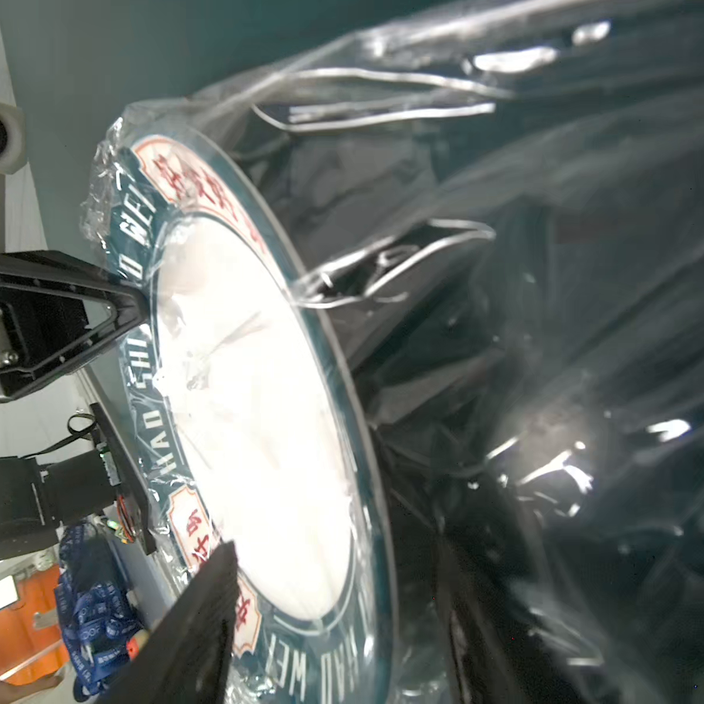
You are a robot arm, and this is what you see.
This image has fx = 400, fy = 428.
From the wrist camera's point of view, how high or low is the plastic wrap at pixel <683, 294> relative to the gripper's aim? Reply in plain English.
Nudge it 7.0 centimeters up.
What's the sideways correction so the jaws line up with the plastic wrap at pixel <683, 294>? Reply in plain English.
It's 4.6 centimeters to the right.
